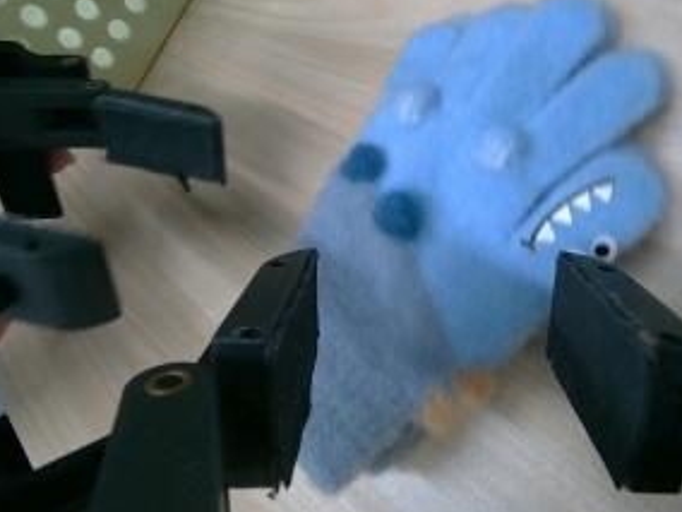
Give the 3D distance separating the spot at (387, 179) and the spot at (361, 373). 2.1 inches
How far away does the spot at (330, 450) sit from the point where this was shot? 5.0 inches
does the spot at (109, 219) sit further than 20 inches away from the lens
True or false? False
